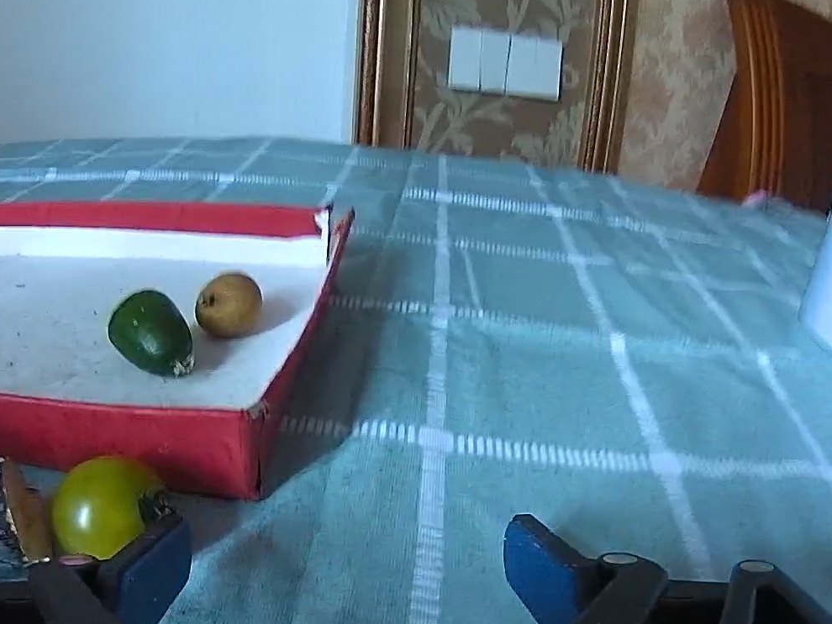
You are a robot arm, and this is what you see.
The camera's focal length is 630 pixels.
**Question:** If you scanned the image starting at its right edge, which would you reach last, the small brown fruit at 229,304 or the green tomato at 102,506?
**Answer:** the green tomato

**Question:** If the robot shifts sideways to the camera's right, does it go toward or away from the dark green avocado?
**Answer:** away from

**Question:** Under the convention that brightness falls off with distance from the lens in a depth image, which object shows up more dimly, the small brown fruit at 229,304 or the green tomato at 102,506?
**Answer:** the small brown fruit

